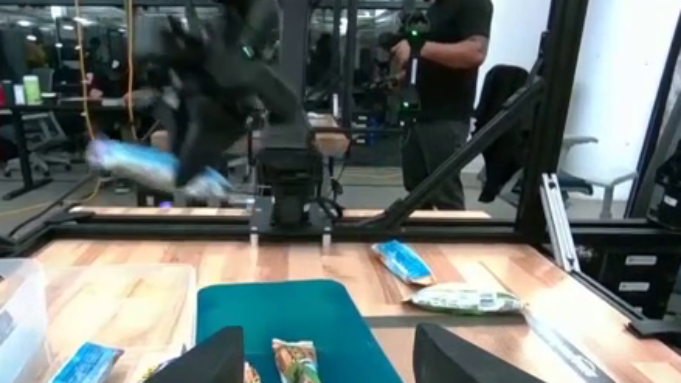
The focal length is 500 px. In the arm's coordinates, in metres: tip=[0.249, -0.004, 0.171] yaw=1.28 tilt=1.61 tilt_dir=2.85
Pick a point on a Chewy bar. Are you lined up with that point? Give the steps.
Chewy bar: at (82, 374)
Where the gripper would land, going straight down: below the picture
Error right in the picture ≈ -0.163 m
Error up in the picture ≈ 0.235 m
Picture right, in the arm's axes = (cos(yaw), sin(yaw)) = (cos(1.28), sin(1.28)) = (0.287, 0.958)
Picture up, in the arm's axes = (-sin(yaw), cos(yaw)) = (-0.958, 0.287)
Move = error right × picture right + error up × picture up = -0.163 × (0.287, 0.958) + 0.235 × (-0.958, 0.287) = (-0.272, -0.089) m
Goal = tip + move = (0.249, -0.004) + (-0.272, -0.089) = (-0.023, -0.093) m
Distance to move = √((-0.272)² + (-0.089)²) = 0.286 m
Lined up (within 0.02 m)? 0.286 ≥ 0.02, so no
